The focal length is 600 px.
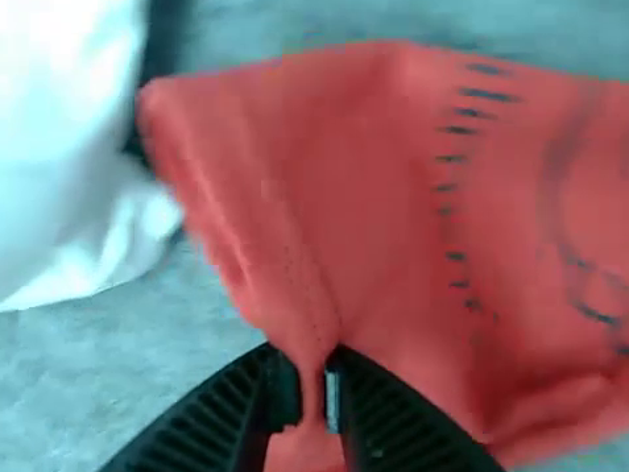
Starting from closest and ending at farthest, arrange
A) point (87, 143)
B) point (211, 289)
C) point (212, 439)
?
point (212, 439), point (87, 143), point (211, 289)

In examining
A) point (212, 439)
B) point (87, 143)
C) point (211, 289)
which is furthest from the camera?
point (211, 289)

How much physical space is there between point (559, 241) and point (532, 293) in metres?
0.02

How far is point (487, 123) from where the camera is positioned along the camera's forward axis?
171 mm

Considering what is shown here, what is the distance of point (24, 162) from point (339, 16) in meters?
0.09

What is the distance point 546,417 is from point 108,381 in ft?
0.50

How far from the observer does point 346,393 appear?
0.11m

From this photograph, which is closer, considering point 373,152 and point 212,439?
point 212,439

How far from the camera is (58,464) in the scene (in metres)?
0.23

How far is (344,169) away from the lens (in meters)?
0.17

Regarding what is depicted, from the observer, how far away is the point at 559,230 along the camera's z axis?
0.18 meters

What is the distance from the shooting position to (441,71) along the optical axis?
17.0 centimetres

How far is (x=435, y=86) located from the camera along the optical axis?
0.17 metres

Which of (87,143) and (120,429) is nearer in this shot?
(87,143)

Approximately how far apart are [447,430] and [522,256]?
97mm

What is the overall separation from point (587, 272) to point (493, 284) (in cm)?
2.7

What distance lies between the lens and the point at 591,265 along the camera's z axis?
0.18 meters

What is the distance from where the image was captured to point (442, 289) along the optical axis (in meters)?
0.18

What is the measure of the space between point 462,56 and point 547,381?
0.337 ft

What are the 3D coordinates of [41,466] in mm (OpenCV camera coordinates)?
(-106, 90, 235)

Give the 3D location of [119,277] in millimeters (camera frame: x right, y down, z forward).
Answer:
(-59, 13, 182)

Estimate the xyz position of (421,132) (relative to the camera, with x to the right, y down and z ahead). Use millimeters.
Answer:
(31, -30, 174)
